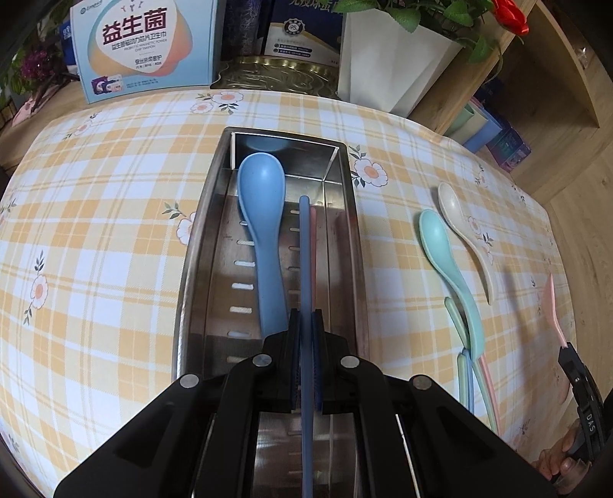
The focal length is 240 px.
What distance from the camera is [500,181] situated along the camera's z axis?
0.35 meters

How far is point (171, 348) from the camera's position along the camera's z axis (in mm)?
123

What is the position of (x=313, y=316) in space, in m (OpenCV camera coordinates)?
(0.004, 0.032, 0.117)

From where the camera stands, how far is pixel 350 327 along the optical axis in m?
0.12

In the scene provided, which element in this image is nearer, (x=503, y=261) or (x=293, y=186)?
(x=293, y=186)

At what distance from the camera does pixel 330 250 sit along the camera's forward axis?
0.17 metres

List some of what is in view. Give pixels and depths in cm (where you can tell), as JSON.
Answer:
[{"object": "checked tablecloth", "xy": [95, 229]}, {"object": "blue spoon", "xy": [263, 214], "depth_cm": 16.2}, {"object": "blue chopstick", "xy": [304, 261]}, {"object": "steel tray", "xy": [199, 245], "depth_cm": 11.6}]

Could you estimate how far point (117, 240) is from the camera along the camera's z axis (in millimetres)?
140

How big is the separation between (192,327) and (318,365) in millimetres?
66

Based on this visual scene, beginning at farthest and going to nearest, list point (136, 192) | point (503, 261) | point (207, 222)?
point (503, 261) → point (136, 192) → point (207, 222)

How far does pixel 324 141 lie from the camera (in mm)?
172

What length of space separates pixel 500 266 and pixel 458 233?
10.3 centimetres

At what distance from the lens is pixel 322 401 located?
0.211 ft

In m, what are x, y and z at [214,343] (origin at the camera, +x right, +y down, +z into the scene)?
(-0.056, 0.055, 0.132)

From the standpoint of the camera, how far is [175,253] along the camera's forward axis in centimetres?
14.9

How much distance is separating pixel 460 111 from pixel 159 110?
0.42 metres

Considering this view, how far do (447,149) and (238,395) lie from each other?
407 mm
